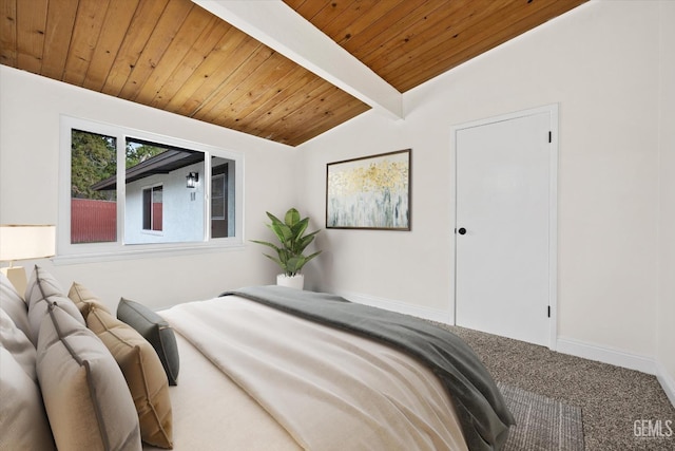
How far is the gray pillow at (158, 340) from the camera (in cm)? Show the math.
Opposite edges: (121, 297), (179, 372)
Physical size ~ 32.4 cm
Size in the image = sqrt((179 - 121)**2 + (372 - 297)**2) = 95 px
Focal length ~ 310 px
Distance from the camera = focal length * physical size / size in the image = 310 * 32.4 / 95 = 105.7 cm
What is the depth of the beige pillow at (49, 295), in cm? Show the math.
Opposite edges: (35, 265), (36, 344)
Physical size ~ 29.7 cm
Size in the image = sqrt((36 - 35)**2 + (344 - 265)**2) = 79 px
Distance from the camera = focal length * physical size / size in the image = 310 * 29.7 / 79 = 116.5 cm
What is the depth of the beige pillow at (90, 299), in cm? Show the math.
Opposite edges: (75, 281), (106, 312)
Physical size ~ 17.9 cm
Size in the image = sqrt((106 - 75)**2 + (312 - 281)**2) = 44 px
Distance from the camera = focal length * physical size / size in the image = 310 * 17.9 / 44 = 126.1 cm
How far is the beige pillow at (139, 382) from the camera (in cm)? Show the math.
Opposite edges: (97, 306), (165, 449)
Physical size ~ 40.7 cm
Size in the image = sqrt((165 - 97)**2 + (449 - 306)**2) = 158 px
Distance from the camera = focal length * physical size / size in the image = 310 * 40.7 / 158 = 79.9 cm
